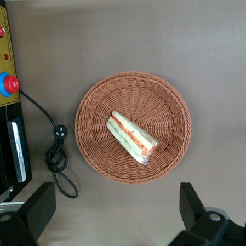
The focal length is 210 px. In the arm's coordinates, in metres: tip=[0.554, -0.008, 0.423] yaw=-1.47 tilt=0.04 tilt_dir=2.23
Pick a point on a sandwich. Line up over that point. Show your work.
Sandwich: at (133, 137)
Spot straight below the gripper: (134, 108)
Gap right in the picture ≈ -0.001 m
Gap up in the picture ≈ -0.056 m
Picture right, in the arm's axes = (cos(yaw), sin(yaw)) = (cos(-1.47), sin(-1.47)) = (0.101, -0.995)
Picture up, in the arm's axes = (-sin(yaw), cos(yaw)) = (0.995, 0.101)
Move = gap right · picture right + gap up · picture up = -0.001 · (0.101, -0.995) + (-0.056) · (0.995, 0.101) = (-0.056, -0.005) m
New position = tip + move = (0.554, -0.008) + (-0.056, -0.005) = (0.498, -0.013) m
Distance to move = √((-0.056)² + (-0.005)²) = 0.056 m
Lined up to begin with (within 0.02 m)? 0.056 ≥ 0.02, so no
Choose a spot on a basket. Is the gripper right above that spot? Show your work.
Basket: at (100, 146)
Spot straight below the gripper: (134, 108)
Gap right in the picture ≈ -0.094 m
Gap up in the picture ≈ -0.106 m
Picture right, in the arm's axes = (cos(yaw), sin(yaw)) = (cos(-1.47), sin(-1.47)) = (0.101, -0.995)
Picture up, in the arm's axes = (-sin(yaw), cos(yaw)) = (0.995, 0.101)
Move = gap right · picture right + gap up · picture up = -0.094 · (0.101, -0.995) + (-0.106) · (0.995, 0.101) = (-0.115, 0.083) m
New position = tip + move = (0.554, -0.008) + (-0.115, 0.083) = (0.439, 0.075) m
Distance to move = √((-0.115)² + 0.083²) = 0.142 m
Lined up (within 0.02 m)? 0.142 ≥ 0.02, so no
